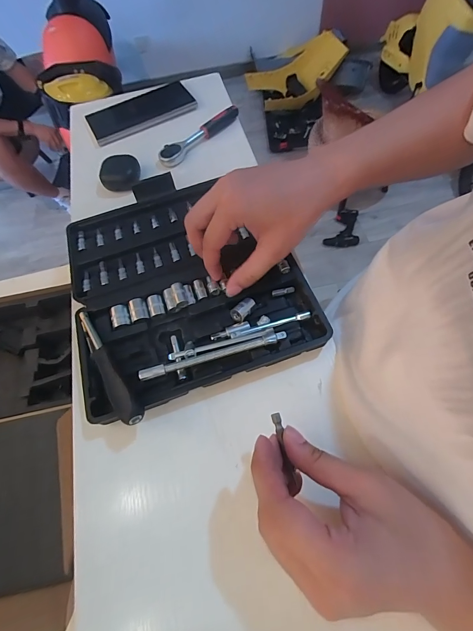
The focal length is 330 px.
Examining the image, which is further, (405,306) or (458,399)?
(405,306)

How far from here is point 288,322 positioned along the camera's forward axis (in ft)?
1.01

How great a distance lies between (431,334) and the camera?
0.23 metres

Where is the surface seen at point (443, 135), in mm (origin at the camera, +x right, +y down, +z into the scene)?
(189, -164, 298)

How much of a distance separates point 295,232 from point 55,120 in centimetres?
136.0

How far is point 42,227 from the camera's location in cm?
176.2

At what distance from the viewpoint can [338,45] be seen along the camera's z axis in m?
2.08

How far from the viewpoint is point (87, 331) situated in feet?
1.03

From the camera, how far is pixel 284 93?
7.195 ft

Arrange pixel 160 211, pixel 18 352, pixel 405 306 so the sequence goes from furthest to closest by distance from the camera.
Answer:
pixel 18 352 → pixel 160 211 → pixel 405 306

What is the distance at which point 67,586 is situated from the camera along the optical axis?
1.531 ft

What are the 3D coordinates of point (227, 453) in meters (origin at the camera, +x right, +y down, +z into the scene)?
(-0.008, 0.116, 0.274)

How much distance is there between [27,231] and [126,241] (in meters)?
1.83

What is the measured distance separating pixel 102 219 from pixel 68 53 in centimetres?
141.9

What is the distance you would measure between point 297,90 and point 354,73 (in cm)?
36.8

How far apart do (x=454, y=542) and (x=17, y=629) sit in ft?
1.77

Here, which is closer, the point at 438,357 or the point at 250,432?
the point at 438,357

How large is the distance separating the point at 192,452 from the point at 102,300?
170mm

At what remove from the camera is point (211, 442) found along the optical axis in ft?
0.92

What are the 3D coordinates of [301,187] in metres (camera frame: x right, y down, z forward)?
(0.054, -0.106, 0.271)

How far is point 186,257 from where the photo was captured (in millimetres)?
351

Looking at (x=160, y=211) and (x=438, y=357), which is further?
(x=160, y=211)

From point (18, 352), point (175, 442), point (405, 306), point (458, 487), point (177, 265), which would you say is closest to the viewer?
point (458, 487)
